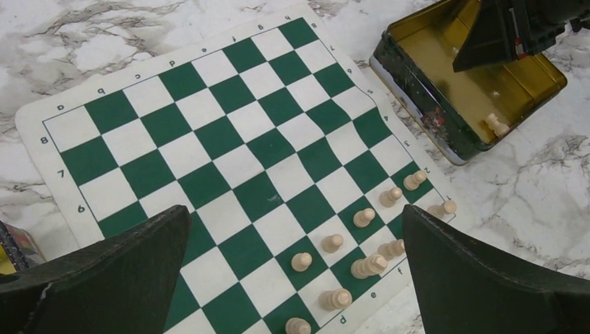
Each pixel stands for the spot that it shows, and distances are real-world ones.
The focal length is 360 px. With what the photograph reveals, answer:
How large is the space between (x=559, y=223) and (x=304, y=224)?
0.301m

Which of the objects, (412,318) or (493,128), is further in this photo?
(493,128)

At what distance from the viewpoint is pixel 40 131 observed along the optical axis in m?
0.332

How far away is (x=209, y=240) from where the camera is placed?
321 millimetres

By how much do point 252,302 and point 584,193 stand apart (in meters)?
0.414

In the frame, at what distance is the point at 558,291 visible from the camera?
56mm

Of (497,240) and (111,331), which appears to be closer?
(111,331)

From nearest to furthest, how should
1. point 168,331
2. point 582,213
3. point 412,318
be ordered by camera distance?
point 168,331 → point 412,318 → point 582,213

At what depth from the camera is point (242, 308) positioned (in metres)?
0.306

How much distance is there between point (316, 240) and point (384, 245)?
0.067 m

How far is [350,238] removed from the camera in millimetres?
345

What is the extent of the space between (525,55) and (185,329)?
39.1cm

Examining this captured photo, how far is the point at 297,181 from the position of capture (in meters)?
0.356

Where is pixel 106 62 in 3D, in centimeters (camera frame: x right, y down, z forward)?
(-19.2, -10.6, 37.0)

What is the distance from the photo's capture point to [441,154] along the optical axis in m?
0.401

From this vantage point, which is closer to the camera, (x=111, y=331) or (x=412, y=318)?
(x=111, y=331)

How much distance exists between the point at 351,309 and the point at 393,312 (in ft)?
0.133

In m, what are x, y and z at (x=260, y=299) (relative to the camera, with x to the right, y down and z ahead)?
(-0.030, 0.115, 0.311)

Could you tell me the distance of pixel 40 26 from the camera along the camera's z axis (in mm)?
372

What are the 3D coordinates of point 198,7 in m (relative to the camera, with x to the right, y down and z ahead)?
(-0.111, -0.183, 0.415)

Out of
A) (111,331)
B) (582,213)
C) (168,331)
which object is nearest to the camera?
(111,331)

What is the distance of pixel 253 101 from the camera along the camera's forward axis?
38.1cm

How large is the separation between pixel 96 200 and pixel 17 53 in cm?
17.4
